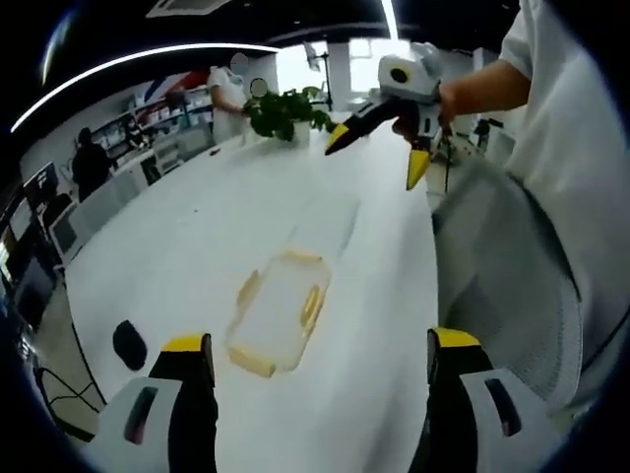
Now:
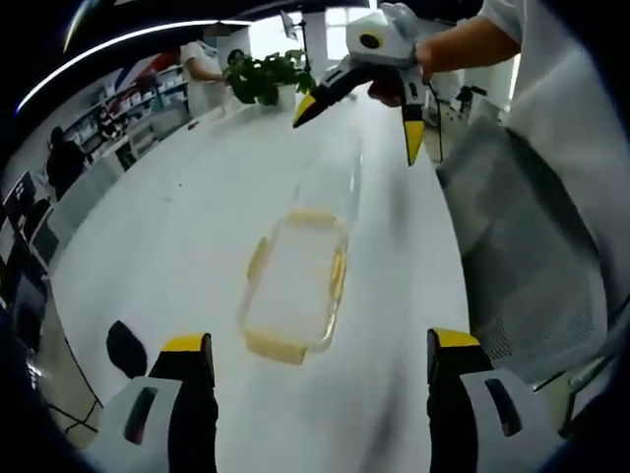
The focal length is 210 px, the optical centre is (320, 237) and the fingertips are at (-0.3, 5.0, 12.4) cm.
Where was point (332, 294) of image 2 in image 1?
[303, 324]
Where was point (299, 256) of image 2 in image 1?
[284, 289]
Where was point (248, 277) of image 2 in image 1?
[238, 302]
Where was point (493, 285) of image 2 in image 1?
[478, 327]
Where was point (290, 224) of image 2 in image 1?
[281, 260]
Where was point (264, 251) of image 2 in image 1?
[255, 281]
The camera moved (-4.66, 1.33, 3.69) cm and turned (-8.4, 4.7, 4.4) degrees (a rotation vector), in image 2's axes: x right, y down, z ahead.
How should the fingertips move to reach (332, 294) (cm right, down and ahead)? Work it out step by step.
Match in image 1: (303, 324)
Lens distortion: small
Without the rotation = (303, 324) rotated by (8.4, -4.7, -4.4) degrees = (292, 292)
Parallax in x = 292 - 332 = -40 px
Pixels from centre = 292 - 320 = -28 px
Depth = (focal length × move right - pixels from centre × move ahead) / parallax = (210 × (-4.66) - (-28) × 3.69) / (-40) = (-978.6 - (-103.32)) / (-40) = -875.28 / (-40) = 21.9 cm
Right of the camera ≈ 1.3 cm
Down from the camera ≈ 6.1 cm
From the fingertips = (right, down, depth) - fingertips = (1.3, 6.1, 21.9) - (-0.3, 5.0, 12.4) = (1.6, 1.1, 9.5) cm
Between the fingers? no
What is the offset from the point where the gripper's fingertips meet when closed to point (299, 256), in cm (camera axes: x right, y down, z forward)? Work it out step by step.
Match in image 1: (284, 289)
Lens distortion: small
Without the rotation = (284, 289) rotated by (8.4, -4.7, -4.4) degrees = (270, 261)
Parallax in x = 270 - 299 = -29 px
Pixels from centre = 270 - 320 = -50 px
Depth = (focal length × move right - pixels from centre × move ahead) / parallax = (210 × (-4.66) - (-50) × 3.69) / (-29) = (-978.6 - (-184.5)) / (-29) = -794.1 / (-29) = 27.4 cm
Right of the camera = (x - centre x) × depth / focal length = (299 - 320) × 27.4 / 210 = -2.7 cm
Down from the camera = (y - centre y) × depth / focal length = (256 - 237) × 27.4 / 210 = 2.5 cm
From the fingertips = (right, down, depth) - fingertips = (-2.7, 2.5, 27.4) - (-0.3, 5.0, 12.4) = (-2.4, -2.5, 15.0) cm
Between the fingers? no
